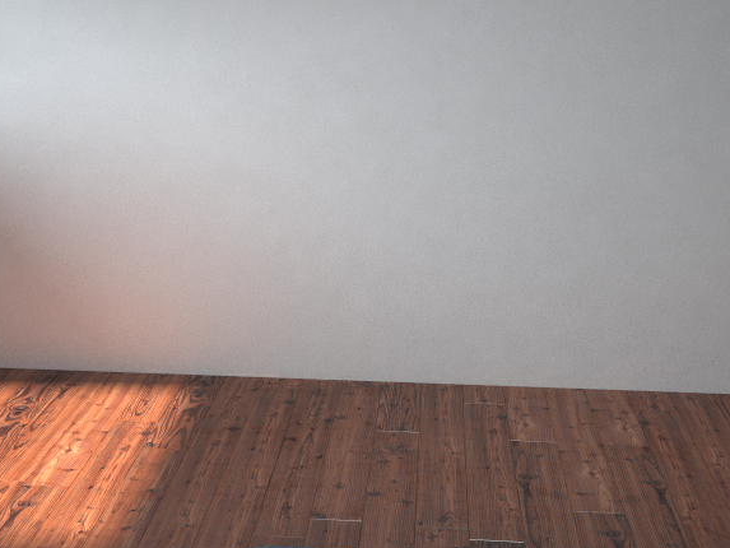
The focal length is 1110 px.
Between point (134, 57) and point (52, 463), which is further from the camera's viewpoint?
point (134, 57)

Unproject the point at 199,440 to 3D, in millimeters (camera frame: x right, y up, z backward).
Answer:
(-496, -486, -3433)

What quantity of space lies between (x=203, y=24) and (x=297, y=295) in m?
0.97

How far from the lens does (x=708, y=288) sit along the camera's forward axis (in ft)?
12.2

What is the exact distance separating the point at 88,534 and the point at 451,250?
58.4 inches

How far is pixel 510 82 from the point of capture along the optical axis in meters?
3.58

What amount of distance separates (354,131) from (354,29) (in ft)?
1.11

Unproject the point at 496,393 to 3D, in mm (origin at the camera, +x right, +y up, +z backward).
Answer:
(428, -380, -3807)

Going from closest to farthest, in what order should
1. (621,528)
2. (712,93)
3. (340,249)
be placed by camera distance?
(621,528), (712,93), (340,249)

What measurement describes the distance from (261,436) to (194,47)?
1.26 metres

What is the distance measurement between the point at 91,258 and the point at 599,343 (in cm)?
174

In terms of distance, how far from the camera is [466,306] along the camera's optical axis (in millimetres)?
3802

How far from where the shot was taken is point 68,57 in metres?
3.66

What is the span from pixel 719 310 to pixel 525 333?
0.63m

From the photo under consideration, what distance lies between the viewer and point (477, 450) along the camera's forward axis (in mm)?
3389

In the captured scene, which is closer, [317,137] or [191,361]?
[317,137]

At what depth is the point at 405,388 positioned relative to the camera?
3.84m

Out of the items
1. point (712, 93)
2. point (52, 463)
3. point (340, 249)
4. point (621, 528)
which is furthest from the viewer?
point (340, 249)

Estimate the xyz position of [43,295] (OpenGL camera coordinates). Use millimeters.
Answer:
(-1119, -73, -3901)

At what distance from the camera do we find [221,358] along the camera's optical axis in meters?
3.92

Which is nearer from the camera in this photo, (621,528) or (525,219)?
(621,528)

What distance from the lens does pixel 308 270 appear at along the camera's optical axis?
381cm

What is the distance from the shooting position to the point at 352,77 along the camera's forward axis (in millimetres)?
3615
